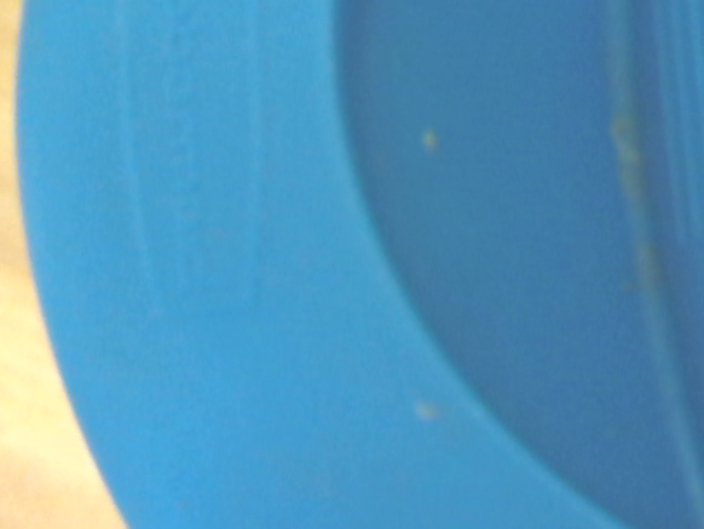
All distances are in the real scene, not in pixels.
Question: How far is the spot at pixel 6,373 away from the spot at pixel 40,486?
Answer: Just about 0.042 meters.

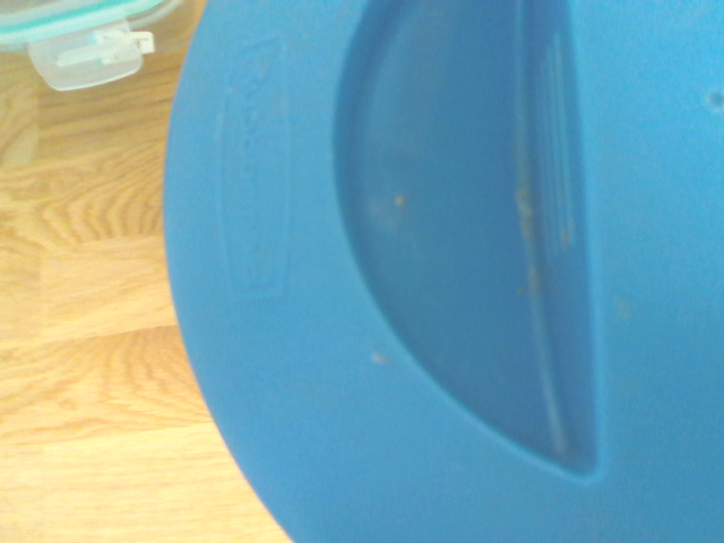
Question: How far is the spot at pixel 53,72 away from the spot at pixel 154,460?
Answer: Just about 0.192 meters.

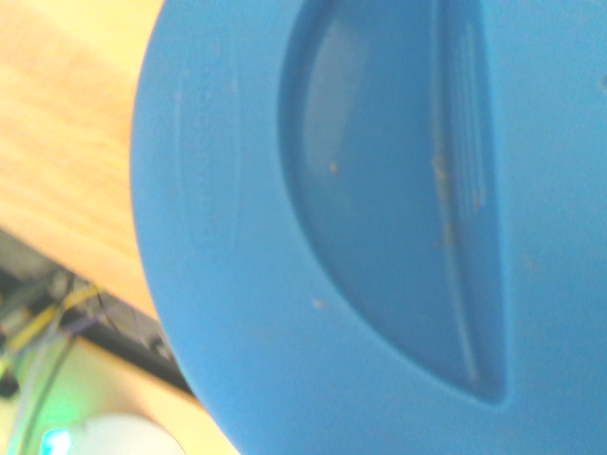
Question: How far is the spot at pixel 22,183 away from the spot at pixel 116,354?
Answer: Just about 0.179 meters.

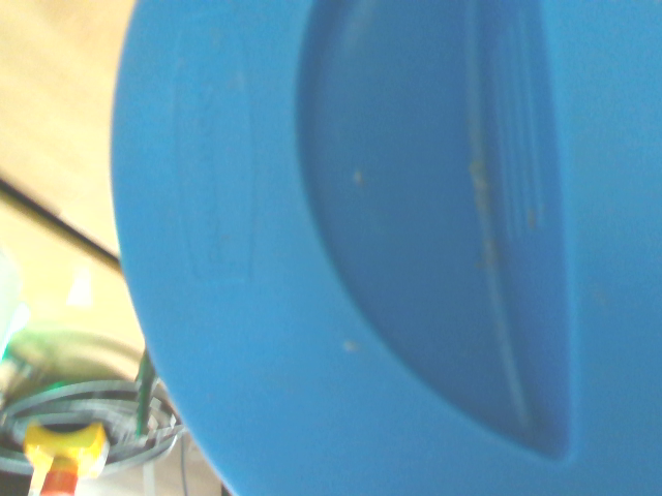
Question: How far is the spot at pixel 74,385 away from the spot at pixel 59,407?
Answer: Just about 0.027 meters.

